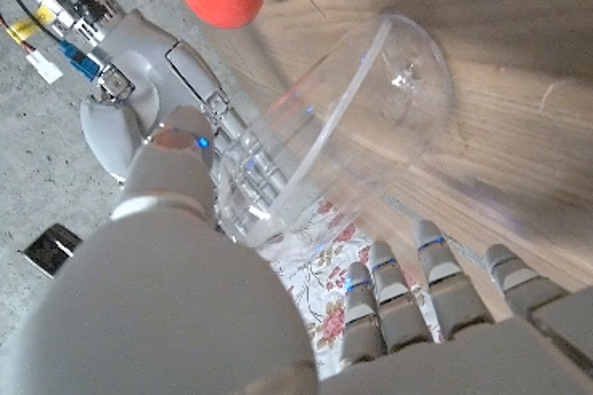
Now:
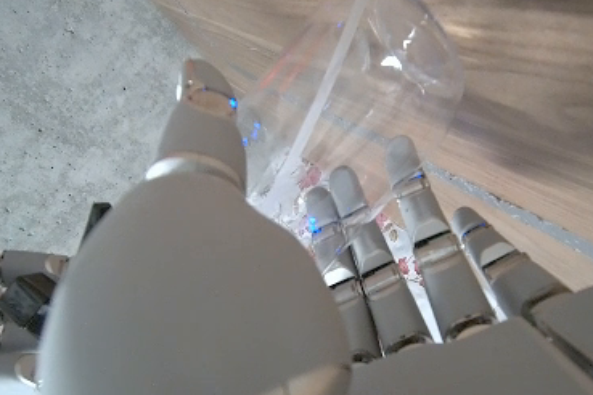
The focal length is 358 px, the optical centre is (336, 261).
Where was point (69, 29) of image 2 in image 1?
hidden
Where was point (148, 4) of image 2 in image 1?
[219, 63]
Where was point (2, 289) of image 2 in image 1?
hidden
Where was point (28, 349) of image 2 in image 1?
hidden
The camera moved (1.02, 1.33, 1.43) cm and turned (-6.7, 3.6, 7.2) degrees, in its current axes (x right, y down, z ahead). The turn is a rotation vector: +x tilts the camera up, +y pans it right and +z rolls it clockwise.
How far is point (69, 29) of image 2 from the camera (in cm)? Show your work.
Same point in image 1: hidden, so can't triangulate
Estimated depth ≈ 62.3 cm
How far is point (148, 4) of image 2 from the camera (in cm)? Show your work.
Same point in image 1: (219, 63)
Lens distortion: small, but non-square pixels can throw off triangulation
Estimated depth ≈ 66.1 cm
